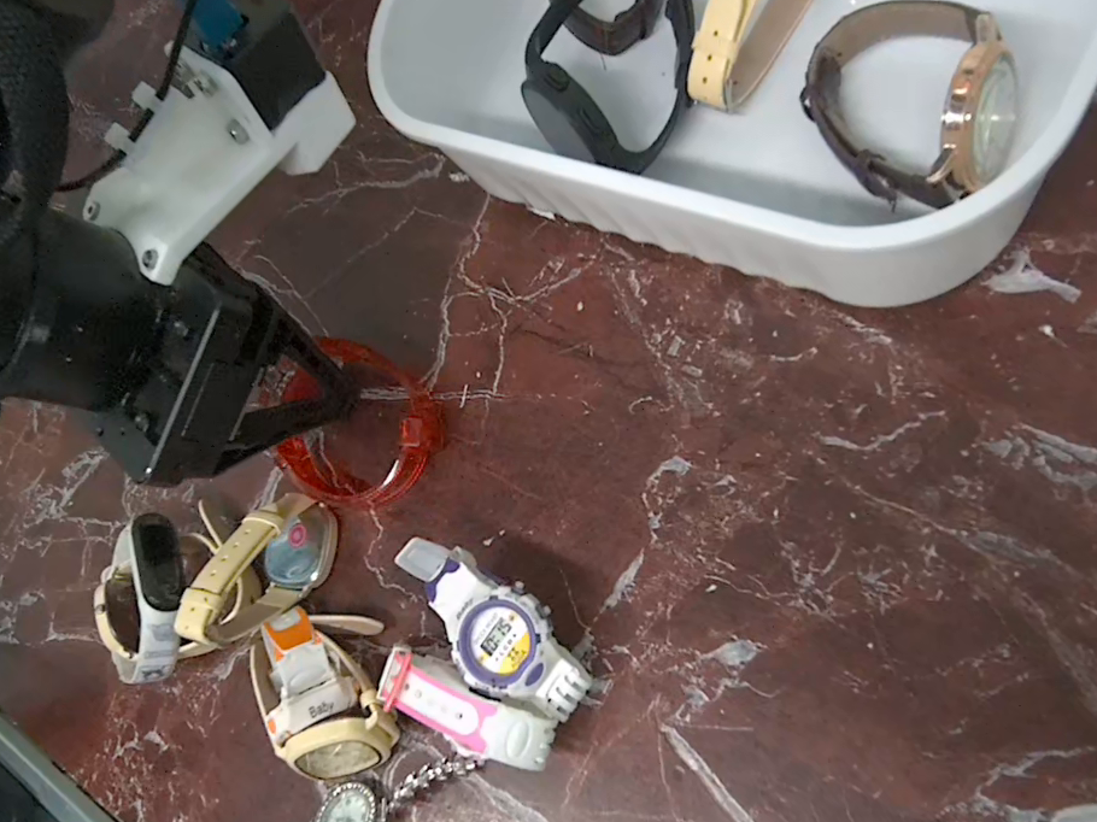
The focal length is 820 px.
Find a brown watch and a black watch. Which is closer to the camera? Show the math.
Brown watch: at (986, 93), depth ≈ 23.7 cm
Black watch: at (561, 104), depth ≈ 29.4 cm
Depths: 23.7 < 29.4
Closer to the camera: brown watch
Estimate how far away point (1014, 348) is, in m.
0.25
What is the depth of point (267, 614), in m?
0.33
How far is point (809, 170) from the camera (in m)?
0.29
